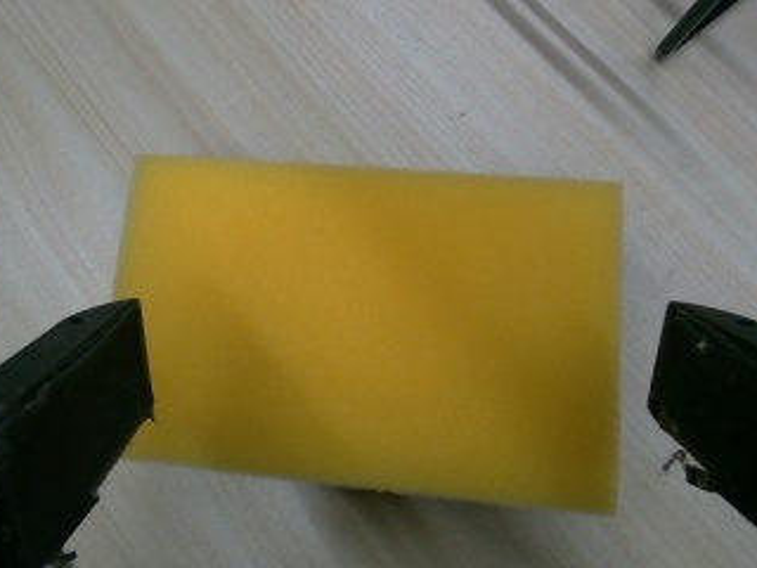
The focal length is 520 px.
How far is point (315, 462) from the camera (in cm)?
11.2
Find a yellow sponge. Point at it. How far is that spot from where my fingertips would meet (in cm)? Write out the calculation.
Where the fingertips would meet: pixel (392, 313), depth: about 11.2 cm
Yellow sponge: pixel (372, 344), depth: about 11.4 cm
Ahead = object depth - fingertip depth = 11.4 - 11.2 = 0.2 cm
Right of the fingertips: about -0.4 cm
Down from the fingertips: about 0.7 cm
Distance = sqrt(ahead^2 + right^2 + down^2) = sqrt(0.2^2 + (-0.4)^2 + 0.7^2) = 0.8 cm
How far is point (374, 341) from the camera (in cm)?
11.5
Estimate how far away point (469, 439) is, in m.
0.109
